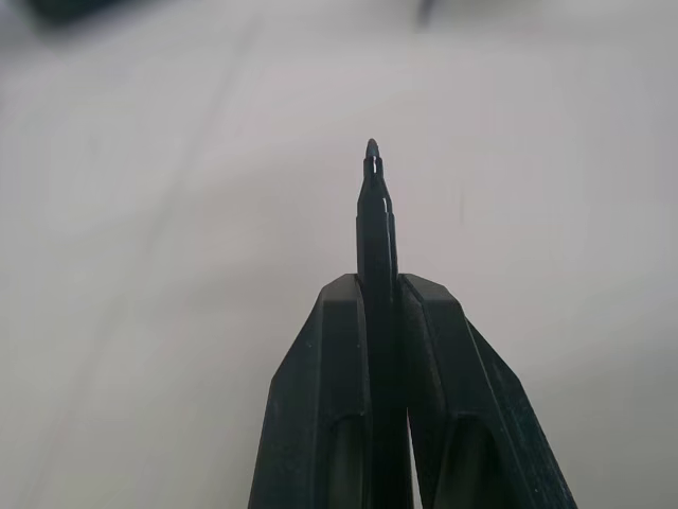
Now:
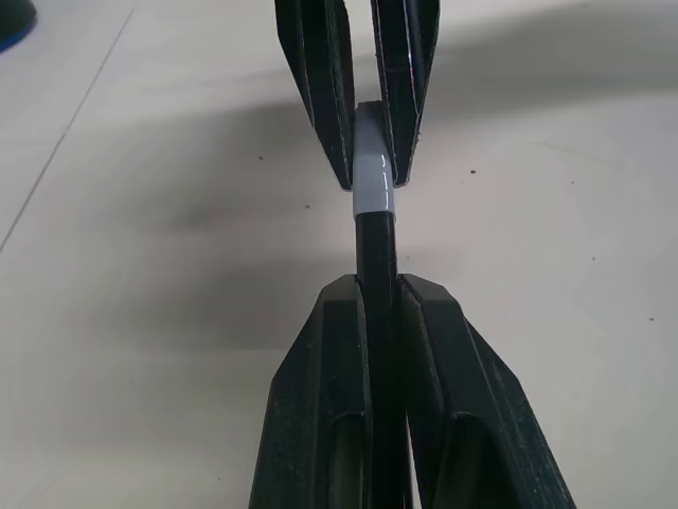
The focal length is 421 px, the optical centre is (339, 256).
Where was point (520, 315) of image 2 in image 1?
[609, 151]
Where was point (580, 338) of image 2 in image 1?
[655, 165]
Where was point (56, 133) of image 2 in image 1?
[236, 44]
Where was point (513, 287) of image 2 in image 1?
[605, 135]
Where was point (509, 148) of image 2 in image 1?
[613, 46]
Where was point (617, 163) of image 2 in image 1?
out of view
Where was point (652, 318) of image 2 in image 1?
out of view
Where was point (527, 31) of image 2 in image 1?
out of view
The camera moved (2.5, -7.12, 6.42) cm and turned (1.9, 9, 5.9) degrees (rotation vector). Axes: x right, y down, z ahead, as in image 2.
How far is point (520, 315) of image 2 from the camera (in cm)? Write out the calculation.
In image 1: (609, 151)
Lens distortion: small
Without the rotation = (609, 151) rotated by (-1.9, -9, -5.9) degrees = (512, 152)
Disparity in y = 152 - 315 = -163 px
Pixels from centre = 152 - 256 = -104 px
Depth = (focal length * move down - pixels from centre * move ahead) / disparity = (421 * (-7.12) - (-104) * 6.42) / (-163) = (-2997.52 - (-667.68)) / (-163) = -2329.84 / (-163) = 14.3 cm
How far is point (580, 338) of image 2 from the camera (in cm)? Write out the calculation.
In image 1: (655, 165)
Lens distortion: small
Without the rotation = (655, 165) rotated by (-1.9, -9, -5.9) degrees = (551, 162)
Disparity in y = 162 - 338 = -176 px
Pixels from centre = 162 - 256 = -94 px
Depth = (focal length * move down - pixels from centre * move ahead) / disparity = (421 * (-7.12) - (-94) * 6.42) / (-176) = (-2997.52 - (-603.48)) / (-176) = -2394.04 / (-176) = 13.6 cm
